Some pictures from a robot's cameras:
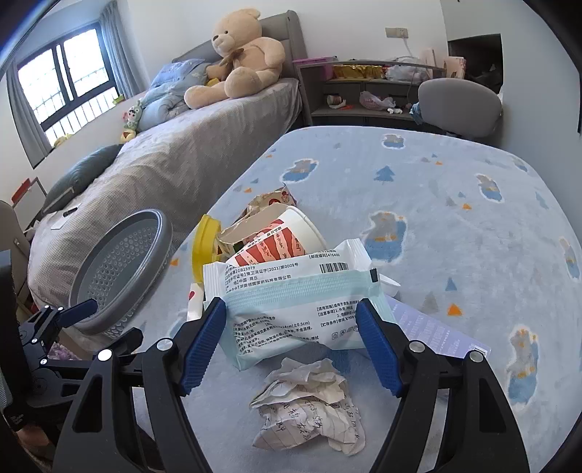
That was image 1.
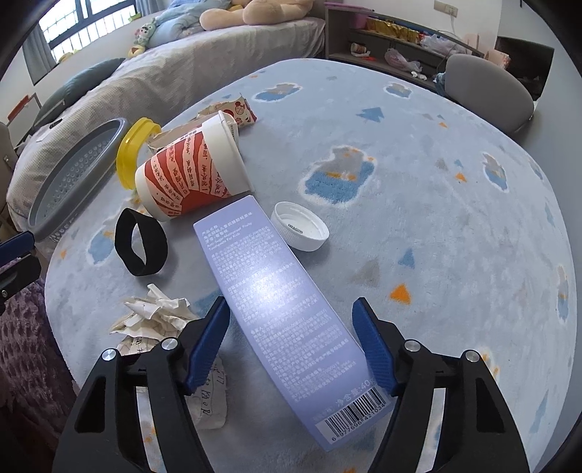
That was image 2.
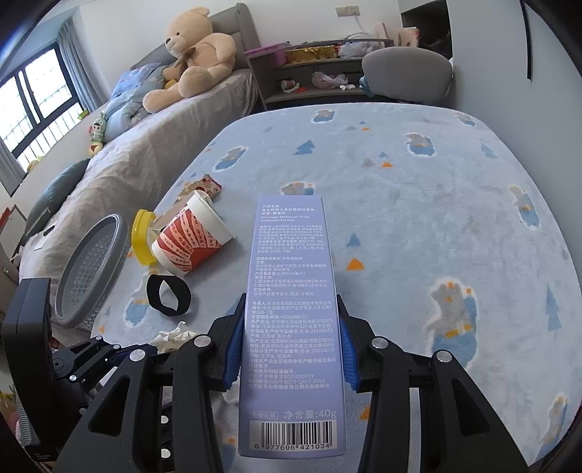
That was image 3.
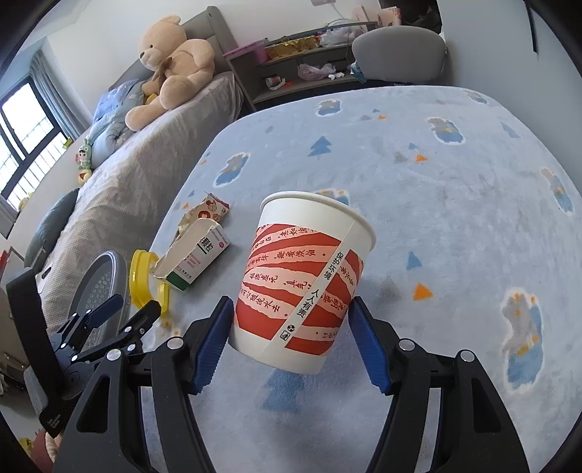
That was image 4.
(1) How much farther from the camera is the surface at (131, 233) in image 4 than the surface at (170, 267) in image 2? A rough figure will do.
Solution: 46 cm
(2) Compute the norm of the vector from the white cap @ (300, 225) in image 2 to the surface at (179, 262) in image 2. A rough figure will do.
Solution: 9 cm
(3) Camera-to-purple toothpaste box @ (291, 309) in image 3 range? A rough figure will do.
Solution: 10 cm
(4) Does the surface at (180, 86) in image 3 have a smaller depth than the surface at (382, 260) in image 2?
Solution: Nope
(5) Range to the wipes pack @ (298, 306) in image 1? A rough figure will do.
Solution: 11 cm
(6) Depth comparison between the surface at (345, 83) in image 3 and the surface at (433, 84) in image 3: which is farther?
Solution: The surface at (345, 83) in image 3
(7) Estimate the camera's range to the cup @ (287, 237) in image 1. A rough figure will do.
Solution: 19 cm
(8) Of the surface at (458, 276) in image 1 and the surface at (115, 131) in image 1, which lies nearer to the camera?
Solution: The surface at (458, 276) in image 1
